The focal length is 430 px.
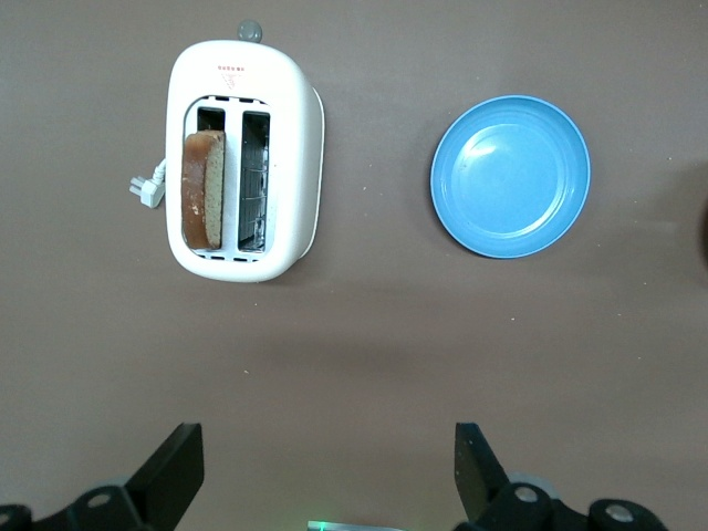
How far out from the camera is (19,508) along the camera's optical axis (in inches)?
4.01

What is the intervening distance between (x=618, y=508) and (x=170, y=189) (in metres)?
0.402

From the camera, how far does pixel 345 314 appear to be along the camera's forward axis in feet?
1.932

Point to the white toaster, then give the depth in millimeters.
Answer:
[287, 165], 395 millimeters

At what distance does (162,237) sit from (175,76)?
0.248 metres

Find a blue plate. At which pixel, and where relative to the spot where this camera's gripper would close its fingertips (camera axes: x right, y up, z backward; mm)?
(511, 174), offset (206, 184, -379)

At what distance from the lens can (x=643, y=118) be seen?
21.12 inches

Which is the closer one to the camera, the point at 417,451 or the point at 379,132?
the point at 379,132

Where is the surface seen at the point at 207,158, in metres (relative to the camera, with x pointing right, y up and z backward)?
(-0.123, 0.091, -0.350)

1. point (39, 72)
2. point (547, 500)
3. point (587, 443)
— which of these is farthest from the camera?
point (587, 443)

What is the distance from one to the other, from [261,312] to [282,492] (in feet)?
0.935

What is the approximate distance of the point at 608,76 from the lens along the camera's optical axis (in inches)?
20.76

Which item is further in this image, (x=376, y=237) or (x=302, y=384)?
(x=302, y=384)

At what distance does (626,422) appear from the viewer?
24.29 inches

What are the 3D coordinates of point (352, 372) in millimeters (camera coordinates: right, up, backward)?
(-8, -144, -605)

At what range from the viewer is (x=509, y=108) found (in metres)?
0.520

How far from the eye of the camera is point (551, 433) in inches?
24.46

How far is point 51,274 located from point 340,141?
0.433 meters

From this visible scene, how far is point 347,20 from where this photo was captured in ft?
1.696
